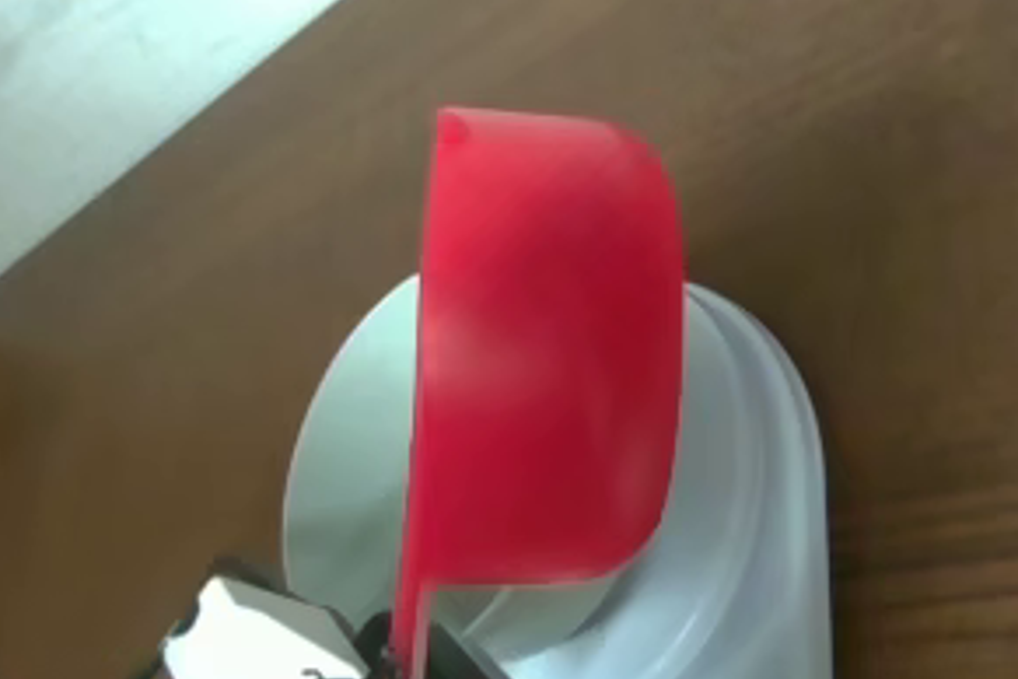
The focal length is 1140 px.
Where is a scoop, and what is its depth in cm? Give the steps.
Pixel: (550, 358)
Edge pixels: (417, 403), (678, 424)
Apparent span = √((678 - 417)² + (424 - 403)²) = 262 px
True span ≈ 2.6 cm
Depth = focal length × true span / apparent span = 1140 × 2.6 / 262 = 11.3 cm
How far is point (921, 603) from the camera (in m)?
0.28
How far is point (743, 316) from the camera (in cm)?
33.1
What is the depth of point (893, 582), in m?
0.29
